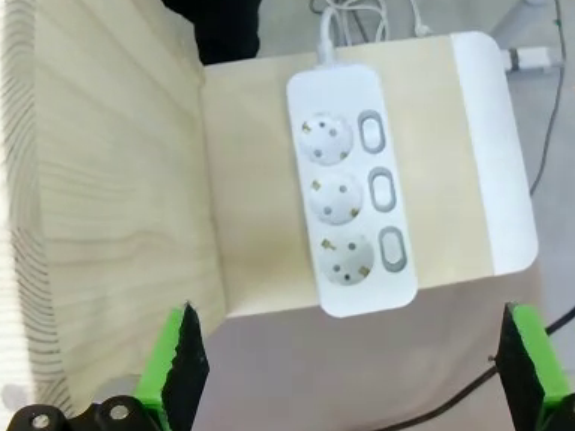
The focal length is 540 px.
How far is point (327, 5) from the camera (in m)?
1.423
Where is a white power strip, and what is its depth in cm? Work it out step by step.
Location: (361, 255)
Opposite edges: (329, 65), (371, 312)
Span in the image = √((371 - 329)² + (312 - 65)²) = 251 px
Real span ≈ 17.7 cm
Distance from the camera = focal length × real span / span in the image = 540 × 17.7 / 251 = 38.1 cm
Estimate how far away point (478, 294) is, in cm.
46.0
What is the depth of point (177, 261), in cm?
27.9
